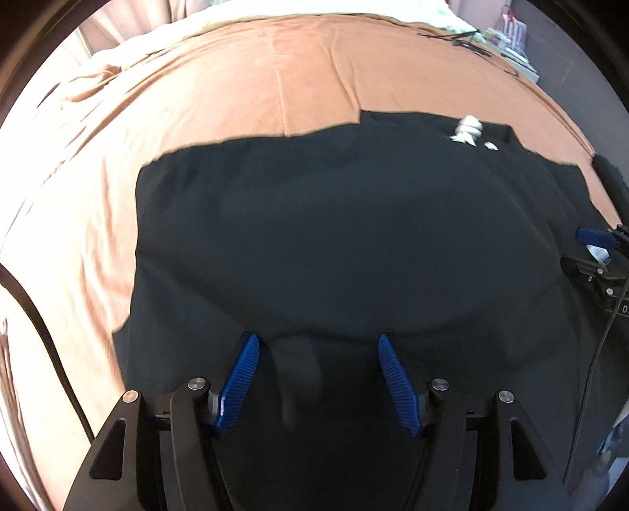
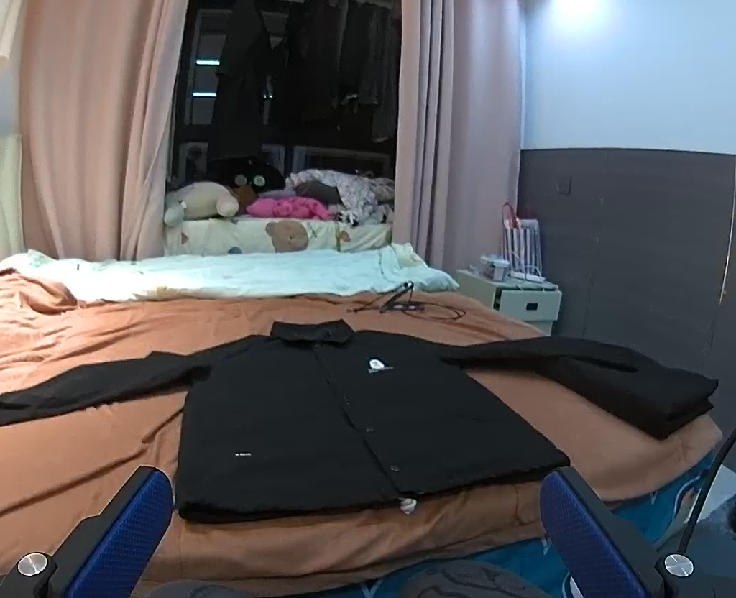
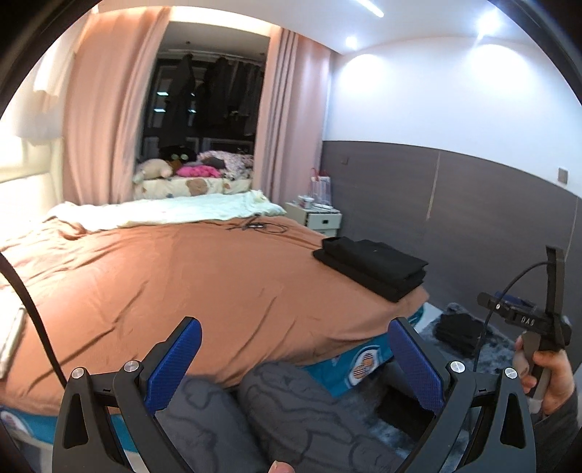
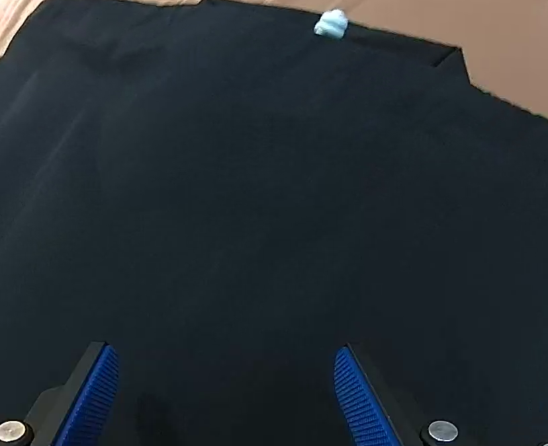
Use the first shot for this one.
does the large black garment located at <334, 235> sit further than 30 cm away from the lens No.
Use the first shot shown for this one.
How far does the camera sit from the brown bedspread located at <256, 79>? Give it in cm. 21.2 cm.
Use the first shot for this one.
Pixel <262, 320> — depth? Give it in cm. 11.2 cm.
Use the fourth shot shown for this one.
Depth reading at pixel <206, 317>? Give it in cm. 14.8 cm.
